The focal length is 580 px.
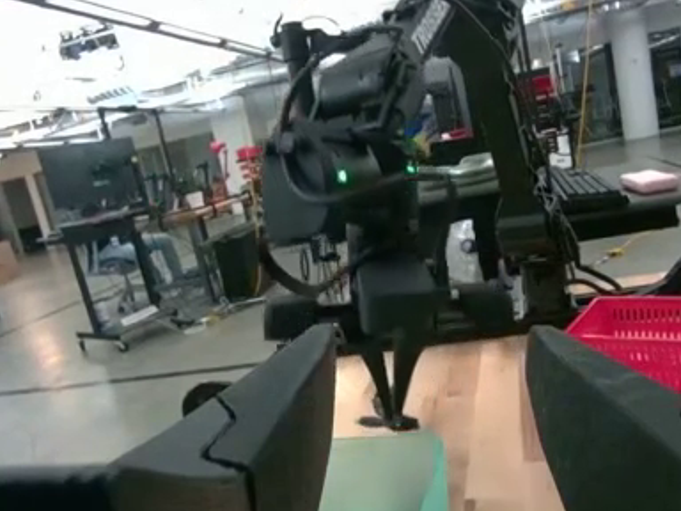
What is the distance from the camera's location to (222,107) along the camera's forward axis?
5288mm

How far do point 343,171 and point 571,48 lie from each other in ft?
17.05

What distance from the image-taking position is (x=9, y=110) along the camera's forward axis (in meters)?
5.48

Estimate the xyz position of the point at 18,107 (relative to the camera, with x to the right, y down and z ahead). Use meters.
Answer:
(-2.965, -1.371, 5.472)

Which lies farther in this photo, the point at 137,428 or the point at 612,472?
the point at 137,428

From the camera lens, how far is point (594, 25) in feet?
15.69

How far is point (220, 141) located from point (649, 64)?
3.87 m

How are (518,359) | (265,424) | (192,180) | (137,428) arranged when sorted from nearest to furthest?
(265,424), (518,359), (137,428), (192,180)

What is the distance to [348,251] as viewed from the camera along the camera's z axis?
39.0cm

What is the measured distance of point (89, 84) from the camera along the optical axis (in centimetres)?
545.8

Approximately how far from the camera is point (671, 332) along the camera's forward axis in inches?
26.95

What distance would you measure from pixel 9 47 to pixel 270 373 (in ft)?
20.72

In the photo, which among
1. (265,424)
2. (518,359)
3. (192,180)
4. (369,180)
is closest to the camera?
(265,424)

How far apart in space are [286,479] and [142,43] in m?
5.95

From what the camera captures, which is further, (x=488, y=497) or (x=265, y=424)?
(x=488, y=497)

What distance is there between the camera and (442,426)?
637 millimetres

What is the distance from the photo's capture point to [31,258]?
19.068ft

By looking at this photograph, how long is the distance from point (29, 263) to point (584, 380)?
6.53 metres

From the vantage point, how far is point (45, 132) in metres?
5.58

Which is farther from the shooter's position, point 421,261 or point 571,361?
point 421,261

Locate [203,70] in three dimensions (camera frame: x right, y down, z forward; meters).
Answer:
(-1.271, -1.727, 5.418)

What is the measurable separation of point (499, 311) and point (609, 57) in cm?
518.9

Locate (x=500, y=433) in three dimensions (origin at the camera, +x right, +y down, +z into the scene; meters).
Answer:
(0.167, 0.185, 0.587)
